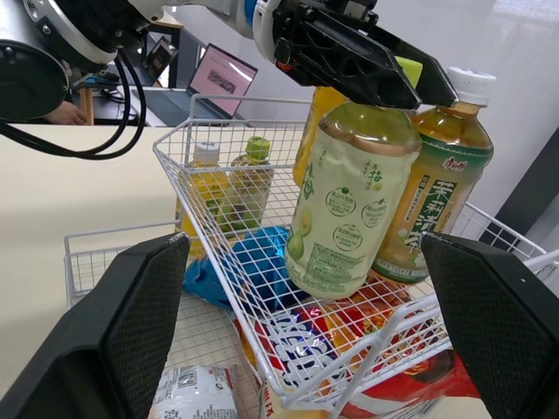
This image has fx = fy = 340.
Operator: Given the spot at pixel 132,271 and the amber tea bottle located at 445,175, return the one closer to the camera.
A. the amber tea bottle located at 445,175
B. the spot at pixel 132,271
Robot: B. the spot at pixel 132,271
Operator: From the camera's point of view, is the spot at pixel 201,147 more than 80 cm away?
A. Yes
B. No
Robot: B. No
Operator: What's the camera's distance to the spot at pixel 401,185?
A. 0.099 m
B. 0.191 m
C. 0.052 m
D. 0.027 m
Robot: B. 0.191 m
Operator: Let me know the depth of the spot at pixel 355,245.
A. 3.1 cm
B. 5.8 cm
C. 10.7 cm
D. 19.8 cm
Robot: D. 19.8 cm
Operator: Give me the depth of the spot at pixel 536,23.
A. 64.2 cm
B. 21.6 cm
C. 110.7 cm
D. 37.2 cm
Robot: A. 64.2 cm
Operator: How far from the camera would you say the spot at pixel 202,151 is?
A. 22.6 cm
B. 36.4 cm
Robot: B. 36.4 cm
